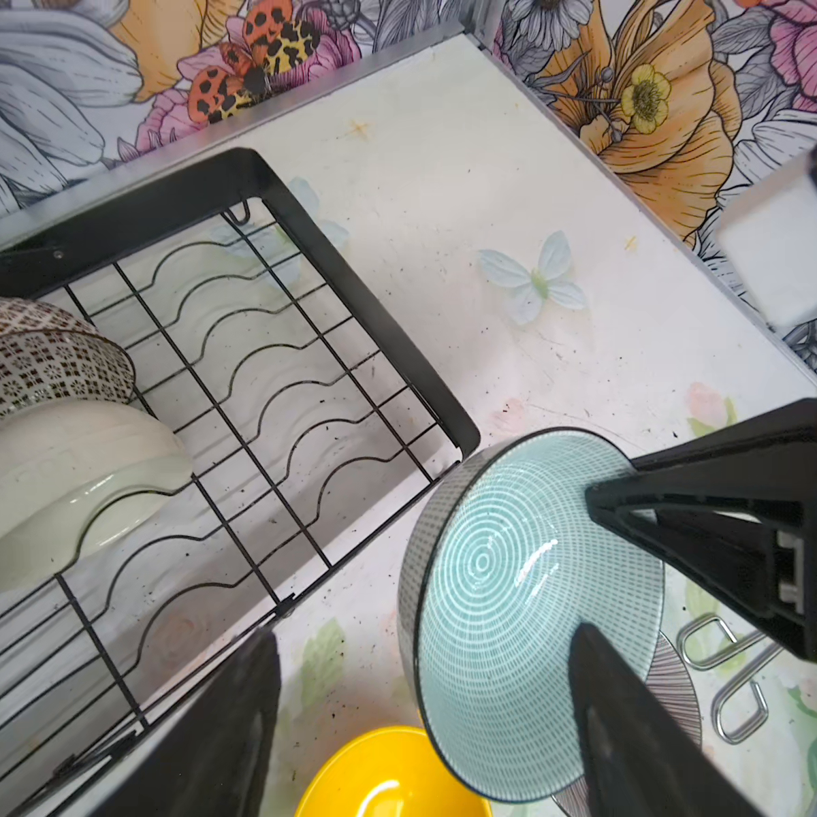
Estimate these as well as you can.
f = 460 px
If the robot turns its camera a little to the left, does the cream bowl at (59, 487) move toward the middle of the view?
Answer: Yes
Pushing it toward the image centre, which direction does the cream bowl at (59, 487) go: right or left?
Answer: Right
